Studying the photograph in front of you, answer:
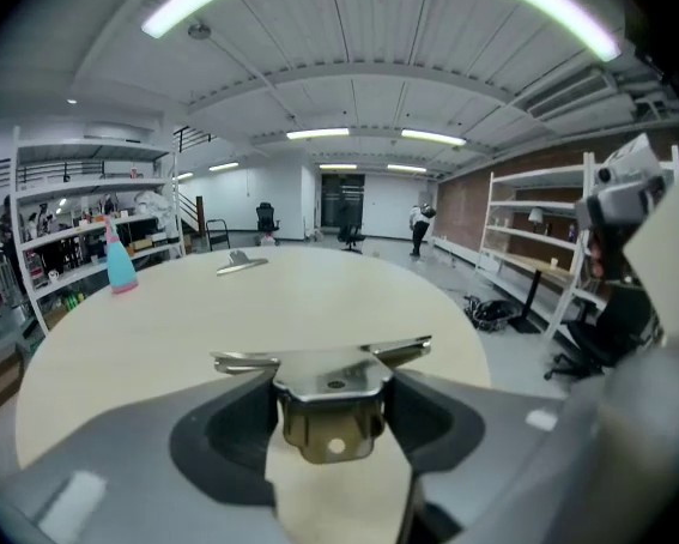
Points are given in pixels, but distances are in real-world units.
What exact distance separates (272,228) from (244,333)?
4.66 m

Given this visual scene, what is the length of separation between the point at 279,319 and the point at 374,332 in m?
0.16

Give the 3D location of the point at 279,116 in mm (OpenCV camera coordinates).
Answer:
(-1074, -2976, 2748)

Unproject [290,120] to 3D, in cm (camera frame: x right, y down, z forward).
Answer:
(-90.9, -301.4, 292.2)

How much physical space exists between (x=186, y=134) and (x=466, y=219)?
840.9 centimetres

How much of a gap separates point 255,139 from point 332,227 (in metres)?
3.31

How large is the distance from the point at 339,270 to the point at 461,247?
5.48m

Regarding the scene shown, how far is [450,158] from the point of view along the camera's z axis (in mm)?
4310

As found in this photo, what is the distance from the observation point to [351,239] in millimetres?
3774

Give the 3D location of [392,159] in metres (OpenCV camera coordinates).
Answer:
(1.593, -3.324, 4.870)

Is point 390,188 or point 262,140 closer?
point 262,140

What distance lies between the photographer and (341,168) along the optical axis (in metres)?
5.24

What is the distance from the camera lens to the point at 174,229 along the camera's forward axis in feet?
5.94

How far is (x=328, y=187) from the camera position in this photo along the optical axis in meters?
5.44

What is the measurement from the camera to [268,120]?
2.82 metres

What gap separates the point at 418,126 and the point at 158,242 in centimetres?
476.1

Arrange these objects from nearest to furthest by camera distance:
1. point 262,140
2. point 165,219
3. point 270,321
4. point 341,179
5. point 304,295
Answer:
point 270,321 < point 304,295 < point 165,219 < point 262,140 < point 341,179

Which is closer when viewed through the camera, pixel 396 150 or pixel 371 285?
pixel 371 285

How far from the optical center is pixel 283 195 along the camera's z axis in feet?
15.71

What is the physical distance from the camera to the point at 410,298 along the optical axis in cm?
38.8

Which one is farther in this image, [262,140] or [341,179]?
[341,179]

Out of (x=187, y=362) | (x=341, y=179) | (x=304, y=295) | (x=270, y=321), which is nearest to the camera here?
(x=187, y=362)

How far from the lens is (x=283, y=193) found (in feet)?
15.62
